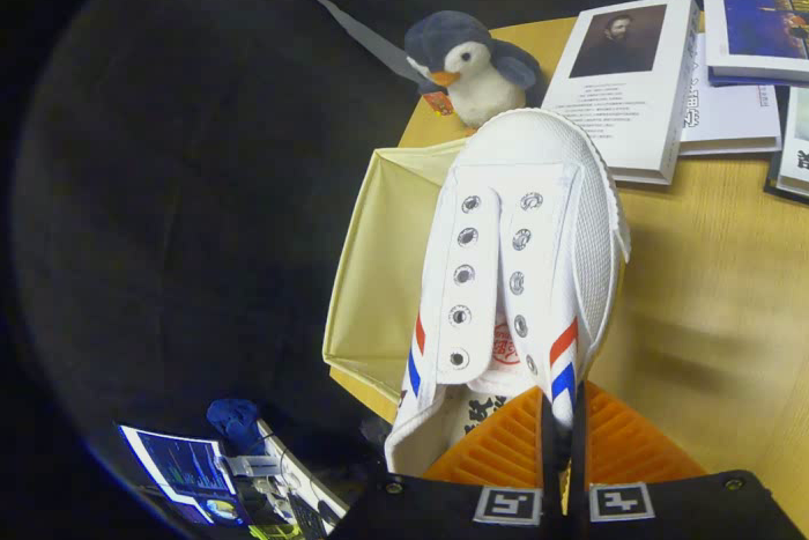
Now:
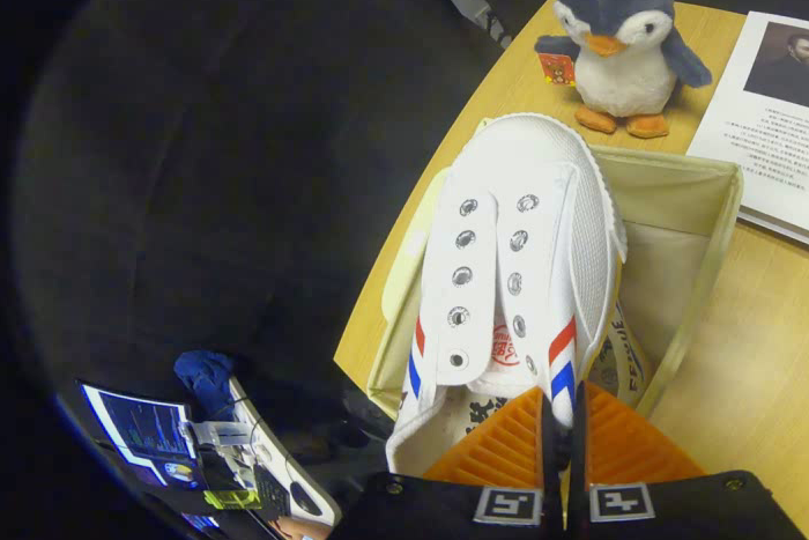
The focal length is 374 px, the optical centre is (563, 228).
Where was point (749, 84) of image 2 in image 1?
[573, 72]
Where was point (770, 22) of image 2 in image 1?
[594, 15]
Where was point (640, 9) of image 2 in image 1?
[453, 45]
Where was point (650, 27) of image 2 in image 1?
[465, 55]
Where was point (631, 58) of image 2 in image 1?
[469, 81]
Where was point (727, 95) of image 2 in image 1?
[557, 85]
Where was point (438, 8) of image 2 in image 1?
[367, 69]
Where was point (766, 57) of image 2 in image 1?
[588, 45]
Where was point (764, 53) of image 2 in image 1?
[587, 42]
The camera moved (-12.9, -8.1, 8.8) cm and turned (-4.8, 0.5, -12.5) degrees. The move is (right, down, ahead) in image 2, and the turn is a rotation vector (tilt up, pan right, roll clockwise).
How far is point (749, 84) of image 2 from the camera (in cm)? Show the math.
Same point in image 1: (573, 72)
Lens distortion: too large to triangulate
Depth: about 31.6 cm
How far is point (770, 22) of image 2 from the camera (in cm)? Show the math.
Same point in image 1: (594, 15)
Lens distortion: too large to triangulate
Depth: about 32.3 cm
